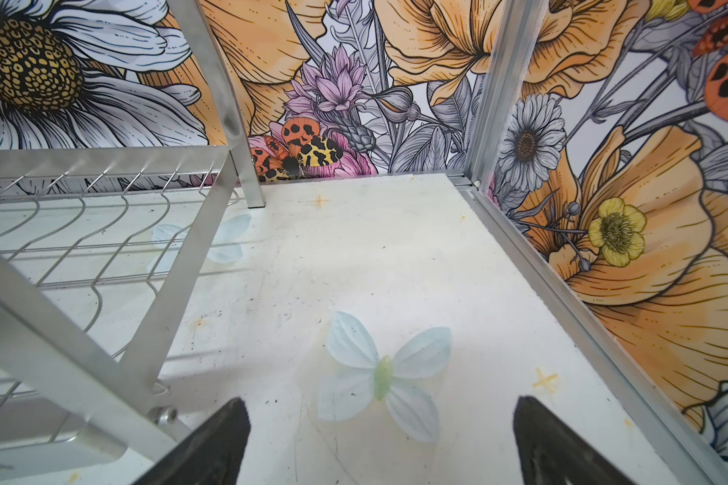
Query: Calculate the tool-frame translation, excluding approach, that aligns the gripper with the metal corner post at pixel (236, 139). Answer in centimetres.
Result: Left 15.2 centimetres, then up 6.2 centimetres
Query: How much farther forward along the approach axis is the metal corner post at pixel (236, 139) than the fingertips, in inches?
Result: ~10.0 inches
